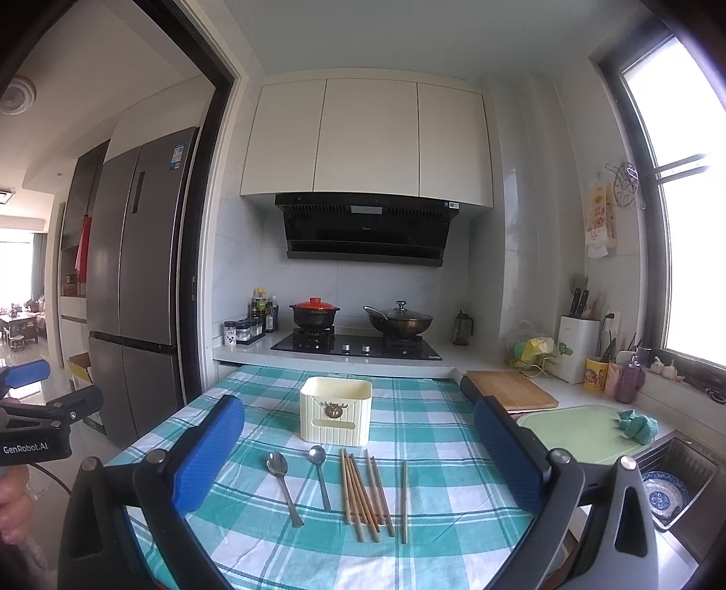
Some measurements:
If the image were cropped to keep only x >= width / 2, would the part of the wooden board at pixel (512, 390) be cut out?

No.

Would rotating the camera to the right push the wooden board at pixel (512, 390) further from the centre of view?

No.

